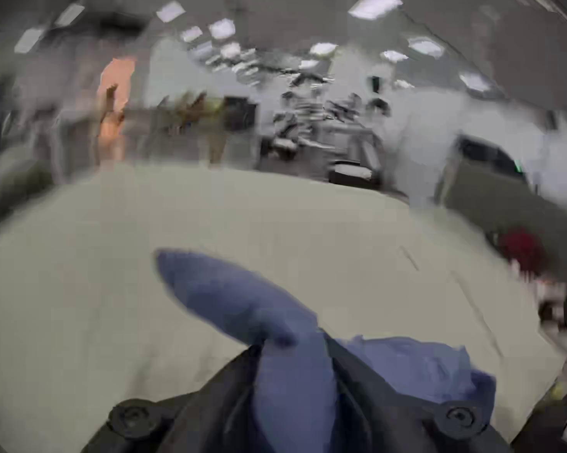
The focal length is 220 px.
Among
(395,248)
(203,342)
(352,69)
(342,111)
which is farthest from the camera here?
(352,69)

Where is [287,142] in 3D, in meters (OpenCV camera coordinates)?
(0.054, -1.467, 3.672)

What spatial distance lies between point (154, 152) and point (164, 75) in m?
3.714

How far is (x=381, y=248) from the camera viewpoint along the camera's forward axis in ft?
1.757

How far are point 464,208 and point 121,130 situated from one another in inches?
324.46

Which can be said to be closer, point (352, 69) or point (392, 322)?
point (392, 322)

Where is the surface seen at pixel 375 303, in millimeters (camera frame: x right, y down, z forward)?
(162, 136, 349)

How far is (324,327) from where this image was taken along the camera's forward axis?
0.295 m

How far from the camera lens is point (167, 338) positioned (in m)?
0.245

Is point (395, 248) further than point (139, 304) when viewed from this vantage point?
Yes

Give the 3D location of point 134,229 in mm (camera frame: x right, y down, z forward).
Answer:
(-370, 4, 469)

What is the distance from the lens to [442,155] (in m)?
2.292

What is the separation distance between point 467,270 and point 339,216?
0.442 meters

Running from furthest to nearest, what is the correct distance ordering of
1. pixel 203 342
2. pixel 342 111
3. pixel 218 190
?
pixel 342 111 > pixel 218 190 > pixel 203 342

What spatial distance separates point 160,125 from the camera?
18.050 ft

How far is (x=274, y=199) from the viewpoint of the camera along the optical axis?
2.504 feet

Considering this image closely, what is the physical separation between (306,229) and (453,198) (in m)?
1.126

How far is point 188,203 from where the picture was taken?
63.3 cm

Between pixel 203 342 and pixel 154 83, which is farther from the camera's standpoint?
pixel 154 83

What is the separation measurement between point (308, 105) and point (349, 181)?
2.004 meters

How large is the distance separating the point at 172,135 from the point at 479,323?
284.43 inches

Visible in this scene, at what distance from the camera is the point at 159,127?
18.109 feet

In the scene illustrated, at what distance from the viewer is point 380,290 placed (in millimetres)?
385
